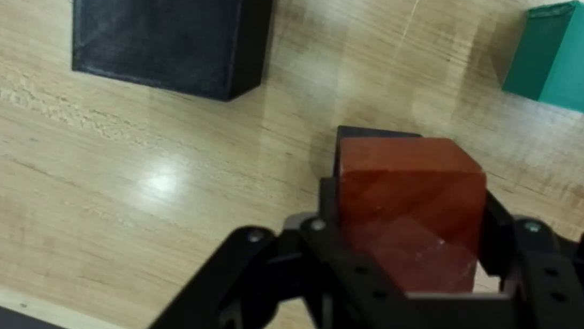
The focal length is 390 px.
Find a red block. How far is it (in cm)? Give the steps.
Location: (411, 179)
Edges: (340, 213), (481, 216)
Apparent size = sqrt((481 - 340)^2 + (216 - 213)^2) = 141 px
Actual size: about 4.9 cm
Distance from the camera = focal length * actual size / apparent size = 390 * 4.9 / 141 = 13.6 cm
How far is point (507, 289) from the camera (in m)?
0.116
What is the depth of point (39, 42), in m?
0.229
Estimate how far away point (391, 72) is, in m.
0.224
